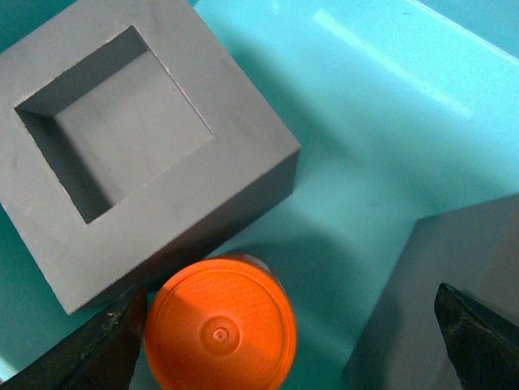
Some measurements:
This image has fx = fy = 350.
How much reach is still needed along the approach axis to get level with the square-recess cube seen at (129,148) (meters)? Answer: Around 0.046 m to go.
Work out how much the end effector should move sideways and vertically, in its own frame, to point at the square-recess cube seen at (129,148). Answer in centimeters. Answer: You'd move 5.4 cm left and 2.7 cm up.
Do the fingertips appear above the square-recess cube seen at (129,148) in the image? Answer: No.
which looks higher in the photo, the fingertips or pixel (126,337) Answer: In the photo, the fingertips appear higher than pixel (126,337).
